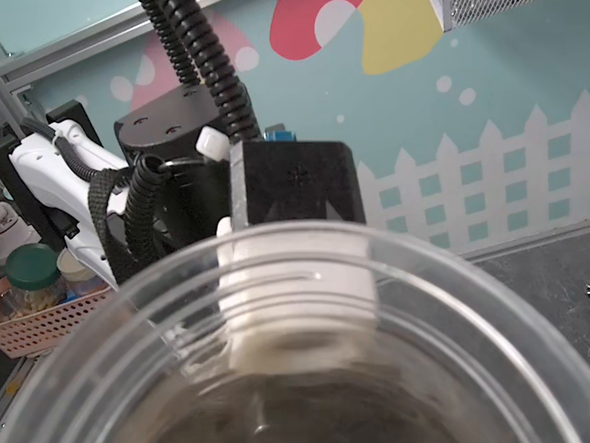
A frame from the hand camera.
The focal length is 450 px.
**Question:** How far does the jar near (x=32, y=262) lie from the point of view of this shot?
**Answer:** 736 millimeters

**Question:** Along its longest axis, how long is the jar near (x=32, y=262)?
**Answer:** 106 millimeters

